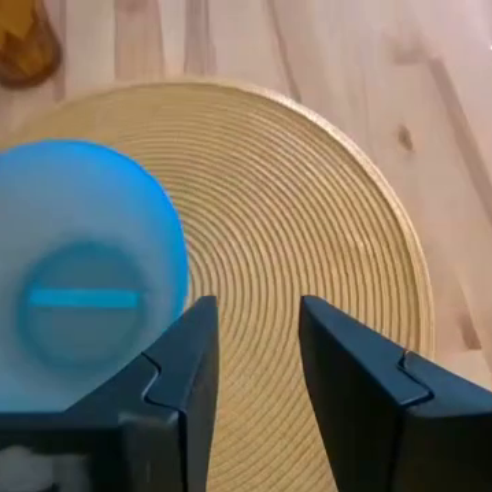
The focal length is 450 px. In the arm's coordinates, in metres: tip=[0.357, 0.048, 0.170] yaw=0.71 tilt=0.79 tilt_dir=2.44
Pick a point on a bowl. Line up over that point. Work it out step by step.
Bowl: at (36, 274)
Spot straight below the gripper: (289, 391)
Error right in the picture: about -0.168 m
Error up in the picture: about 0.079 m
Picture right, in the arm's axes = (cos(yaw), sin(yaw)) = (cos(0.71), sin(0.71)) = (0.758, 0.652)
Picture up, in the arm's axes = (-sin(yaw), cos(yaw)) = (-0.652, 0.758)
Move = error right * picture right + error up * picture up = -0.168 * (0.758, 0.652) + 0.079 * (-0.652, 0.758) = (-0.179, -0.050) m
Target = tip + move = (0.357, 0.048) + (-0.179, -0.050) = (0.178, -0.002) m
Distance to move = sqrt((-0.179)^2 + (-0.050)^2) = 0.186 m
Lined up to begin with (within 0.02 m)? 0.186 >= 0.02, so no
